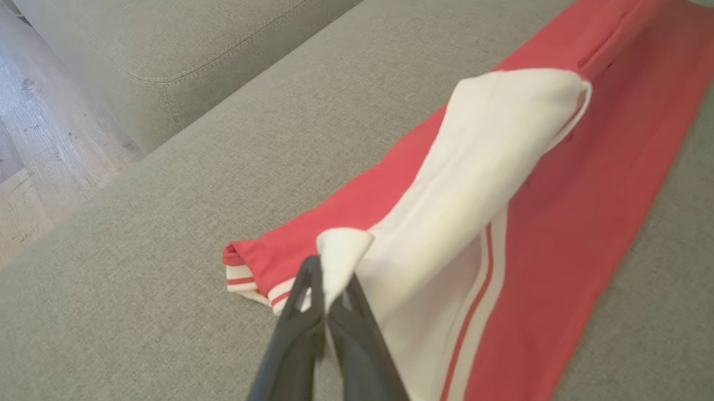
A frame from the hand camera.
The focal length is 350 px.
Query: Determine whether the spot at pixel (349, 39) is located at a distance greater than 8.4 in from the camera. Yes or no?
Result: Yes.
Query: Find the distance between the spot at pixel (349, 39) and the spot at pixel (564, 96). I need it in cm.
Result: 27.0 cm.
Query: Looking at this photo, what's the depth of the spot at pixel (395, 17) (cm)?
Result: 37.1 cm.
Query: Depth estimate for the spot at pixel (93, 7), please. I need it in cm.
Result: 51.1 cm.
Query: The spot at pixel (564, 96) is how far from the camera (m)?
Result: 0.135 m.
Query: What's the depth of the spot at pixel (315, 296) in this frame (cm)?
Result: 8.3 cm.
